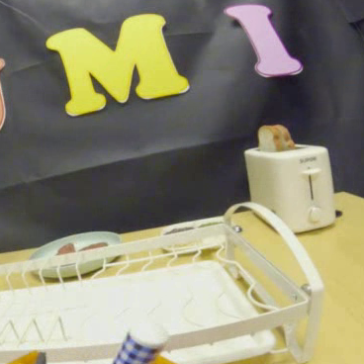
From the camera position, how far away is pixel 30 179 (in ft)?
2.672

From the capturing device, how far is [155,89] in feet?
2.844

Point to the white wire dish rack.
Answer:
(302,288)

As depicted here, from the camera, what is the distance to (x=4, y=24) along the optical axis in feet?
2.485

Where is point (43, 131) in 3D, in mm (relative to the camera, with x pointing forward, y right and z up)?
(815, -372, 172)

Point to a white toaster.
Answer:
(291,186)

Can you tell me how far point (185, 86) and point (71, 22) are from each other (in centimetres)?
40.2

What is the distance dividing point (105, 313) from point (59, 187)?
0.557m

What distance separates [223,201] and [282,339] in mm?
634

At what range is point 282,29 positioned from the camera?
0.899 m

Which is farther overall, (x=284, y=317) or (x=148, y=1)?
(x=148, y=1)

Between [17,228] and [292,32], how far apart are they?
3.756 ft

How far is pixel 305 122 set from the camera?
3.052 feet

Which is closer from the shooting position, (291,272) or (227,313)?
(227,313)

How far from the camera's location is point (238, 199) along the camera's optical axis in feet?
2.983

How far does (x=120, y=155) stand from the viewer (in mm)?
855

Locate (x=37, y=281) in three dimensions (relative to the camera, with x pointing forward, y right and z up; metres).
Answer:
(0.520, -0.264, -0.211)

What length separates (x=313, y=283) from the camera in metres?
0.237

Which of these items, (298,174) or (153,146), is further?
(153,146)
